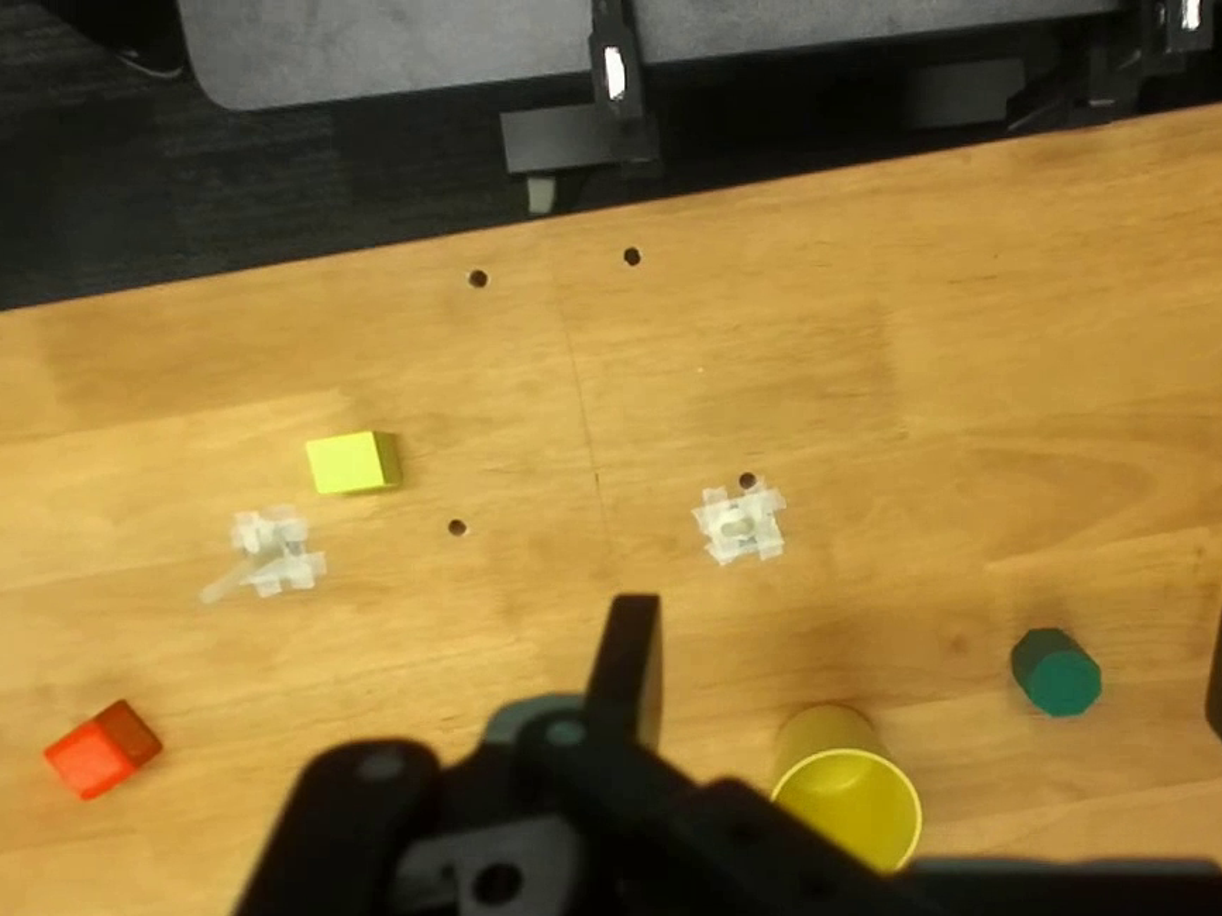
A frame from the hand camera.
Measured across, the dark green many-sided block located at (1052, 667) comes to 5 centimeters.
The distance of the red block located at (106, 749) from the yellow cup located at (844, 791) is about 40 centimeters.
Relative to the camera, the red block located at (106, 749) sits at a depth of 55 centimeters.
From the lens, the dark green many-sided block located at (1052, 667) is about 55 centimeters away.
